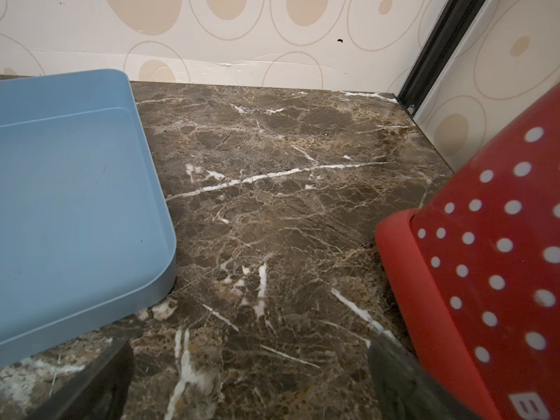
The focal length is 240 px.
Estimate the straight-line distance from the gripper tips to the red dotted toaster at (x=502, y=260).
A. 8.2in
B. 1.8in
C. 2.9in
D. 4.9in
D

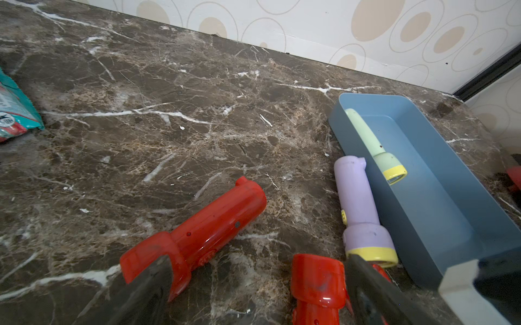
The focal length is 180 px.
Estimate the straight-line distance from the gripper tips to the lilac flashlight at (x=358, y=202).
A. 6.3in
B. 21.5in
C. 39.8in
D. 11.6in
A

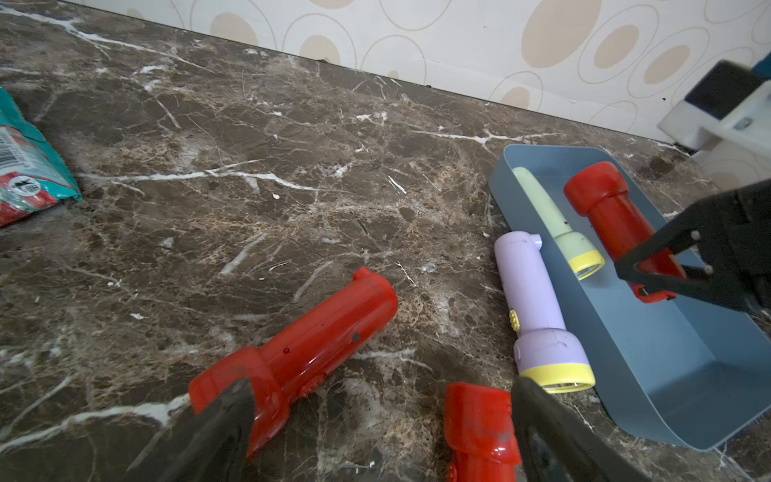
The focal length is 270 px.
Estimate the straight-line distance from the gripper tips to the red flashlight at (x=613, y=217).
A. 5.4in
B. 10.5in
B

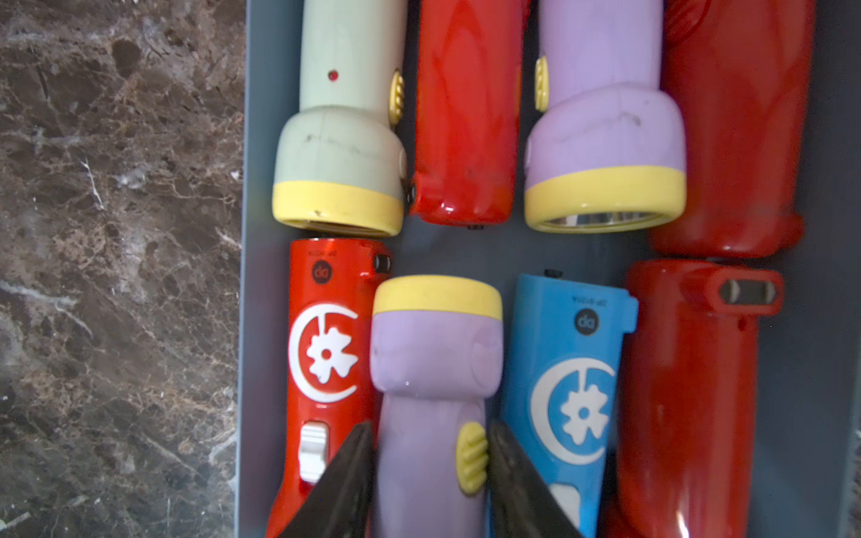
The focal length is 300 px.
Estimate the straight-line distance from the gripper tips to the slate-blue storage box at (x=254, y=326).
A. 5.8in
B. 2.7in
B

